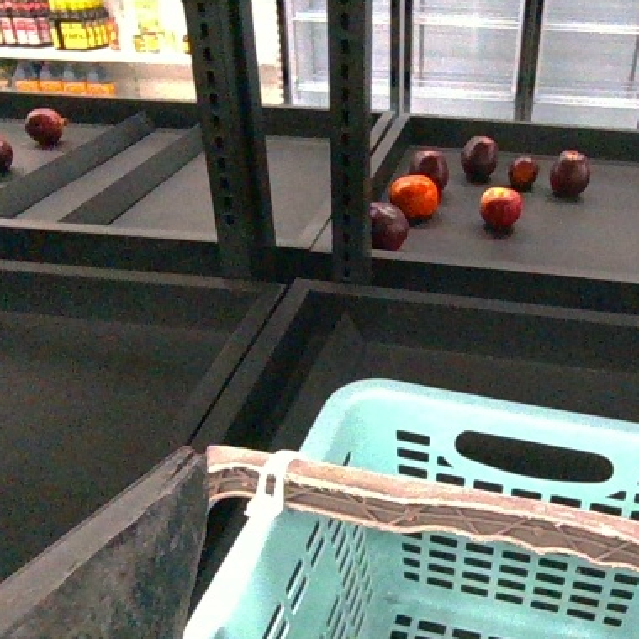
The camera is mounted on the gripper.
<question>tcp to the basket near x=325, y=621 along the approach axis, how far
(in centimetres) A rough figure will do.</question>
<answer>21 centimetres</answer>
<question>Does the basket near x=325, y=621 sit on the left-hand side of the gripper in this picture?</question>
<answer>yes</answer>
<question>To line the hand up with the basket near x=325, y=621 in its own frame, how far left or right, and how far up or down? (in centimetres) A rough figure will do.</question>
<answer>7 centimetres to the left and 32 centimetres down</answer>
